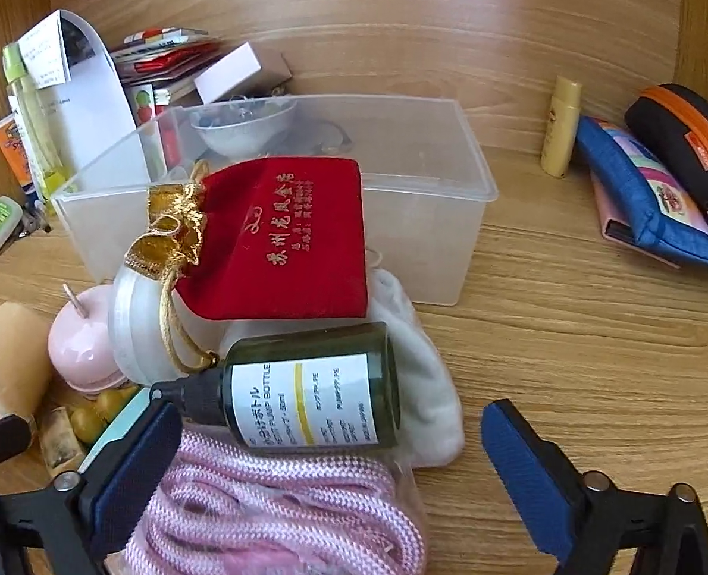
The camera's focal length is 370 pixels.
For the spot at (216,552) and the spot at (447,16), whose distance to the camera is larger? The spot at (447,16)
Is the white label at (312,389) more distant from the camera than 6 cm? Yes
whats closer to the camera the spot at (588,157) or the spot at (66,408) The spot at (66,408)
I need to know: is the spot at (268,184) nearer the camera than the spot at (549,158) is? Yes
